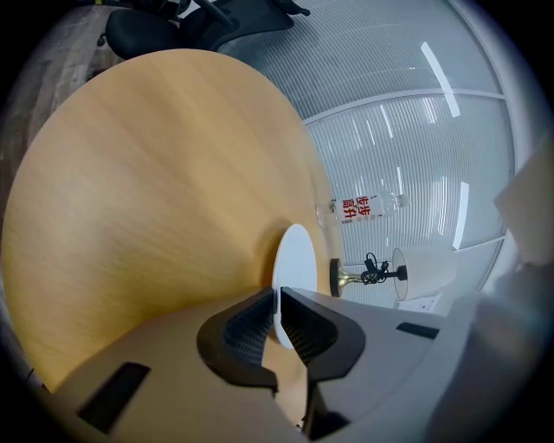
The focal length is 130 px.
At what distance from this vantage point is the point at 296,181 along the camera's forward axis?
24.6 cm

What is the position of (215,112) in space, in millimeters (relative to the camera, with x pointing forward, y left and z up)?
(98, 58, 106)

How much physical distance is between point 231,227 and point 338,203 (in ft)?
0.908

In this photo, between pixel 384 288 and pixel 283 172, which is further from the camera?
pixel 384 288

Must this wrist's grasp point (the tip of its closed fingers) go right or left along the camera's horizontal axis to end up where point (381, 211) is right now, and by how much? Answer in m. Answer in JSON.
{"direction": "right", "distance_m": 0.227}

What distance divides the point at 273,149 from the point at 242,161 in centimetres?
8.5

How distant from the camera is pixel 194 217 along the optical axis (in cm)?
7.5

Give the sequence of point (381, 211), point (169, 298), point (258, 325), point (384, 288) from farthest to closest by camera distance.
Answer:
point (384, 288), point (381, 211), point (258, 325), point (169, 298)

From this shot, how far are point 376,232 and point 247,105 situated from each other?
978mm

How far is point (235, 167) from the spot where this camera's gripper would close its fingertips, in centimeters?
11.5

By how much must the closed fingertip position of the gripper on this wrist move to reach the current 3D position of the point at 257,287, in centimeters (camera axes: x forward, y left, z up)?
(0.2, 2.5, -0.6)

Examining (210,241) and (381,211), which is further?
(381,211)

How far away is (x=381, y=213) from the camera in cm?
24.9

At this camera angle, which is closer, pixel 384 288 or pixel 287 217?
pixel 287 217

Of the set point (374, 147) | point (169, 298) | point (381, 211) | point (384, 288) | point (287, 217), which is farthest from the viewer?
point (384, 288)

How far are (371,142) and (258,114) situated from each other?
784 millimetres

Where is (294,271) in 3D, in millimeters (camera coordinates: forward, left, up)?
(169, -25, -66)

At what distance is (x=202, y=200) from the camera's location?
8.2cm

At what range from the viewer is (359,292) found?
1.029 metres

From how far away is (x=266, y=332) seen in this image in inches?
3.32

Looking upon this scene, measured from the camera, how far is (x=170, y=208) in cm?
6.3

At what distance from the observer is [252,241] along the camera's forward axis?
0.386ft

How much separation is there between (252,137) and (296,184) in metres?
0.125

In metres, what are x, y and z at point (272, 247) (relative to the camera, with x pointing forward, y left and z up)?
(0.144, 0.005, -0.028)

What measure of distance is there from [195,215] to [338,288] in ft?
1.386

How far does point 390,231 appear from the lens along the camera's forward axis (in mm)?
718

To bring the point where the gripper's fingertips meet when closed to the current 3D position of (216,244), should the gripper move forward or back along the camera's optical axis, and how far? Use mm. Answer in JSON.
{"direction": "back", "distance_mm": 24}
